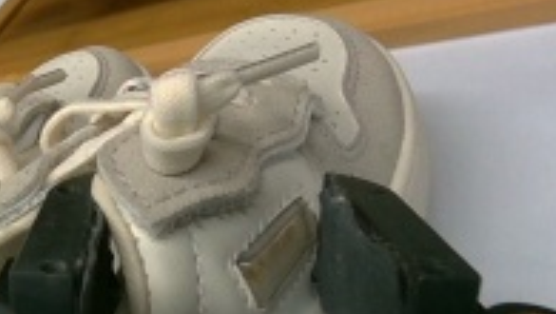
The camera depth at pixel 135,309 is 8.2cm.
Pixel 423,166 and pixel 454,81 are 7.2cm apart.
Pixel 423,166 lies at roughly 14.5cm from the camera.
Seen from the camera, pixel 101,35 lies at a depth of 31.6cm.
The distance from the camera to pixel 454,81 is 20.8cm.
The front-to-back separation from pixel 315,155 back to pixel 483,12 is 9.6cm.
Pixel 426,58 sits 22.1cm from the camera.
